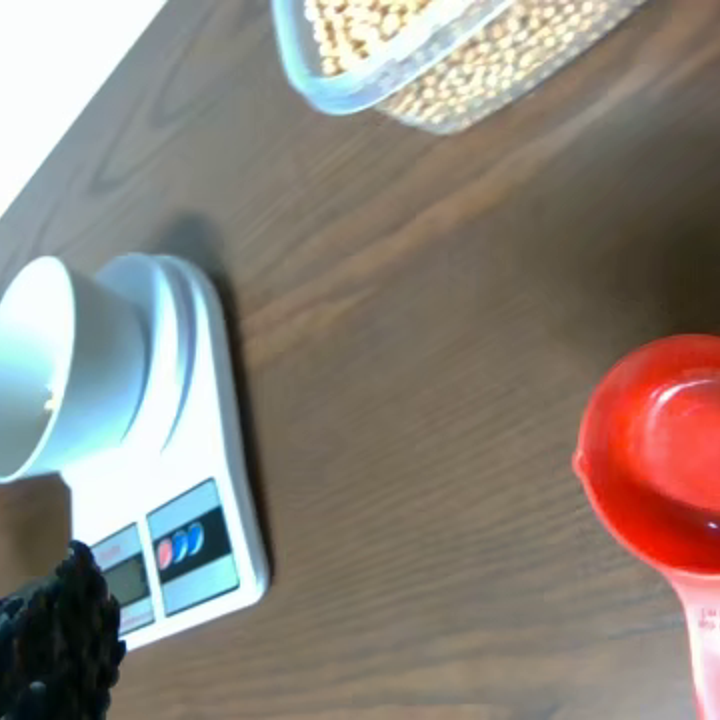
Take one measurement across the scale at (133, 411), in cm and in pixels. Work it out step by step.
True size: about 19.5 cm
Edge pixels: (80, 276), (144, 642)
Size in pixels = sqrt((144 - 80)^2 + (642 - 276)^2) = 372 px
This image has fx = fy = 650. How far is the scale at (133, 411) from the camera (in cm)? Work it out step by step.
Distance = focal length * true size / size in pixels = 650 * 19.5 / 372 = 34.1 cm
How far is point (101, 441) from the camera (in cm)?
33.0
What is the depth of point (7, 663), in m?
0.07
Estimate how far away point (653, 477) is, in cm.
18.6
